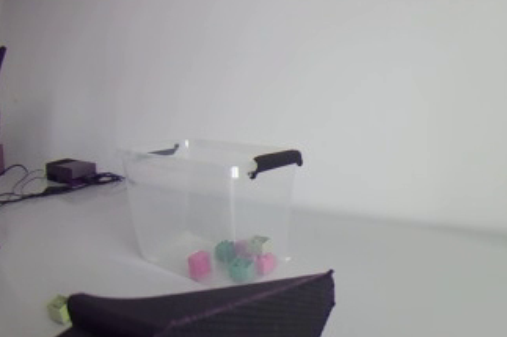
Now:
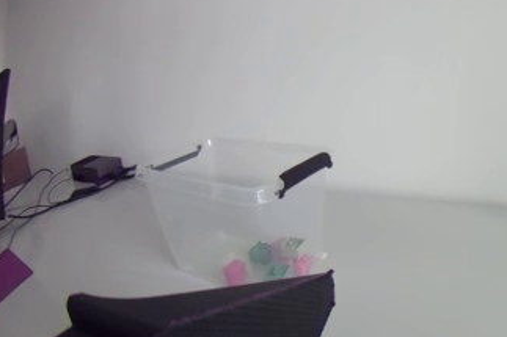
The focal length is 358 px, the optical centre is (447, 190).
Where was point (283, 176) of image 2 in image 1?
[257, 159]
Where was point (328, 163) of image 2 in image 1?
[298, 161]
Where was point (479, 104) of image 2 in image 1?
[443, 127]
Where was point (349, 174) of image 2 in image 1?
[313, 192]
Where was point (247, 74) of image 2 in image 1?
[225, 90]
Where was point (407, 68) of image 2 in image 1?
[376, 91]
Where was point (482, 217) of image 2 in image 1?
[444, 235]
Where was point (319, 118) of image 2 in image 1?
[290, 137]
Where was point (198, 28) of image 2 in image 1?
[183, 43]
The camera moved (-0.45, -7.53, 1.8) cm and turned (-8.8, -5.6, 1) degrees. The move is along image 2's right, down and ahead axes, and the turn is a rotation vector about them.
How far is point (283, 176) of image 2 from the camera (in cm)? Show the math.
In image 1: (257, 159)
Lens distortion: too large to triangulate
Estimated depth: about 36.9 cm
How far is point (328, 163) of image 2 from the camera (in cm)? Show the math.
In image 1: (298, 161)
Lens distortion: too large to triangulate
Estimated depth: about 45.6 cm
